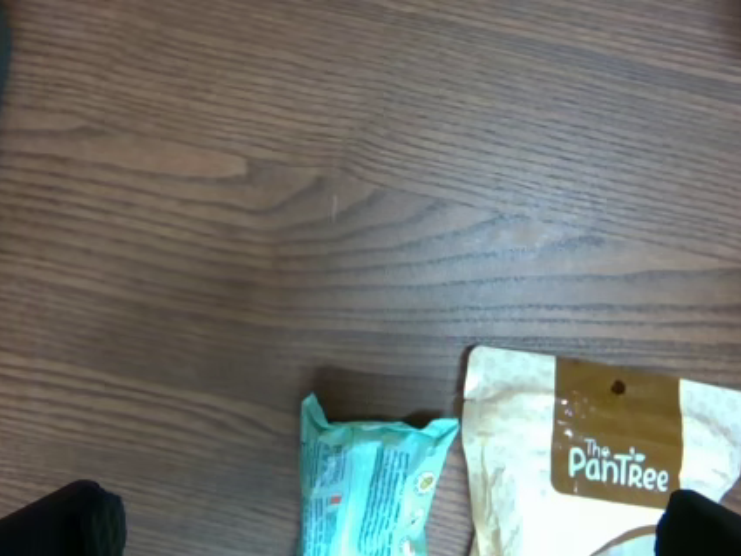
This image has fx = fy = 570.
Question: If the PanTree pouch located at [590, 436] were shoved straight away from the teal packet located at [370, 462], which way would it slide in the camera's view, right or left?
Answer: right

Question: If the teal packet located at [370, 462] were slid straight toward the PanTree pouch located at [590, 436], would it move right or left across the image?
Answer: right

